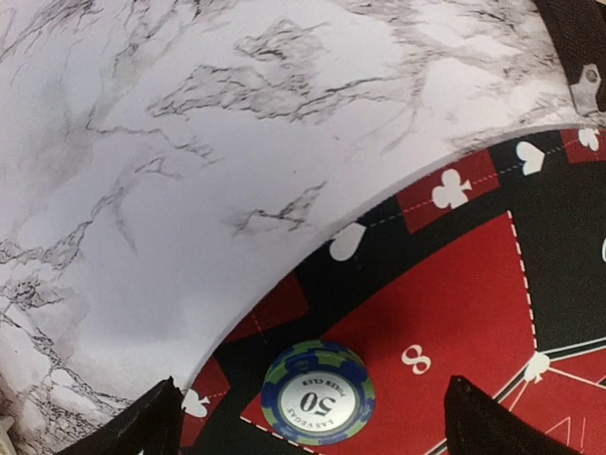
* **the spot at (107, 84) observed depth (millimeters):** 107
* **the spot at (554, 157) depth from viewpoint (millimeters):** 106
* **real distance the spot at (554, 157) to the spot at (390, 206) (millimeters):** 79
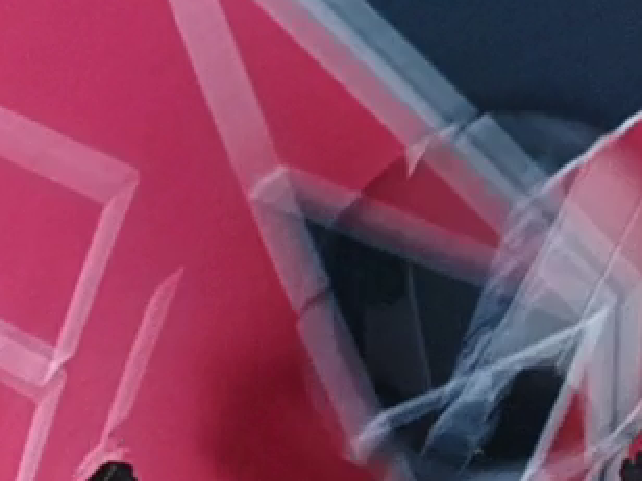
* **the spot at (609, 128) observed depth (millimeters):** 113
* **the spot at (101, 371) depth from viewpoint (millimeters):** 119
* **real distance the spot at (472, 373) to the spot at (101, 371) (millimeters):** 62
